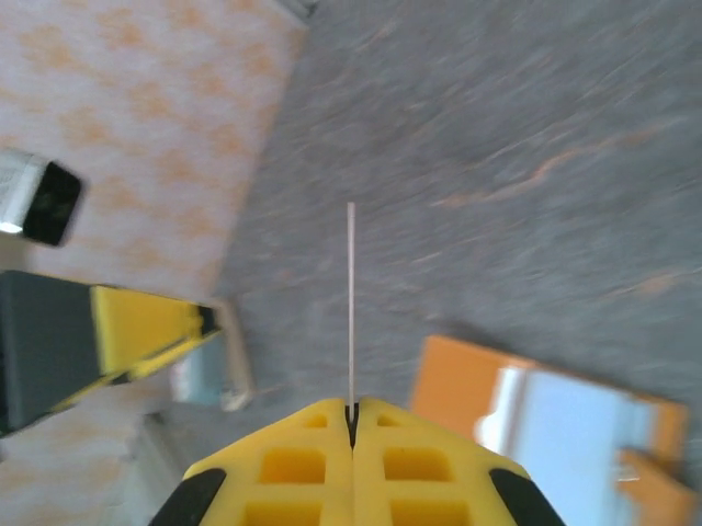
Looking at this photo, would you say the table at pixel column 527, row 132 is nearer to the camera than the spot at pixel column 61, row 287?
No

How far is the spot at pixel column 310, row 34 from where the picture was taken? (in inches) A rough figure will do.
25

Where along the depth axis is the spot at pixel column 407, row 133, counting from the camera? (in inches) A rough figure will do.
17

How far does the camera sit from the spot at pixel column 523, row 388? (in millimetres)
276

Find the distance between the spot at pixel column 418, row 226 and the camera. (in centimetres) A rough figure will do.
39

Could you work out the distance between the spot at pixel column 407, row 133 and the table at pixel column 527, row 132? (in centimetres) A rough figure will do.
13

